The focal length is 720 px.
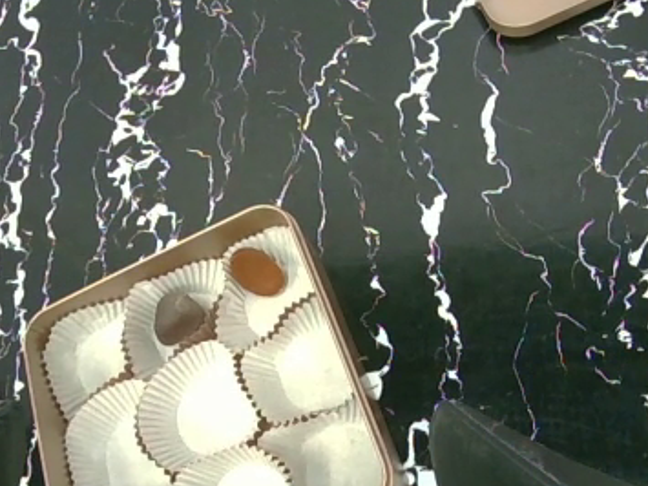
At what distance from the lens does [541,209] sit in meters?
0.428

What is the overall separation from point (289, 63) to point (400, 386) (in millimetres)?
249

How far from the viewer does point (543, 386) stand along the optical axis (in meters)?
0.386

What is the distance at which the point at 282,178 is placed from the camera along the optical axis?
48.5 cm

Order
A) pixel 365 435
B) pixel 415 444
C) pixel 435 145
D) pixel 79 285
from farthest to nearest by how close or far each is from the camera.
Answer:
pixel 79 285
pixel 435 145
pixel 415 444
pixel 365 435

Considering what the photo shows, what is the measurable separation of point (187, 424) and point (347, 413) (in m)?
0.099

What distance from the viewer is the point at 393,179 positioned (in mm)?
462

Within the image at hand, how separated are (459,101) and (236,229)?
16.4 centimetres

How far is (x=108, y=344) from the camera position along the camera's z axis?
442 mm

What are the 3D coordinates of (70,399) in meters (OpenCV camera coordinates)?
(-0.159, 0.097, 0.426)

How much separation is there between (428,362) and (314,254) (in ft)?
0.288

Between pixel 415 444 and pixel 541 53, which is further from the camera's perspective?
pixel 541 53

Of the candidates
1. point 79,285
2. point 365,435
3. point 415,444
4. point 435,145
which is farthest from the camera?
point 79,285

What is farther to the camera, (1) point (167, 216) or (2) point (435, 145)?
(1) point (167, 216)

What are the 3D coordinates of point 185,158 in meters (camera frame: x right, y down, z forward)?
(-0.100, -0.060, 0.515)

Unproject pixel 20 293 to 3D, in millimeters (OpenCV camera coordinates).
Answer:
(-224, 36, 506)

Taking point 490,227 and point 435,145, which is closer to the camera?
point 490,227

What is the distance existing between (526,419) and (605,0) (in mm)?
260

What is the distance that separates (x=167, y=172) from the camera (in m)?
0.514

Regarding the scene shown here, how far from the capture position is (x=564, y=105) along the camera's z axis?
452mm

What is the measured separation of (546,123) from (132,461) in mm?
316

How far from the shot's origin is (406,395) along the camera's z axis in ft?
1.319

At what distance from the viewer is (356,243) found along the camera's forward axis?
0.450 metres
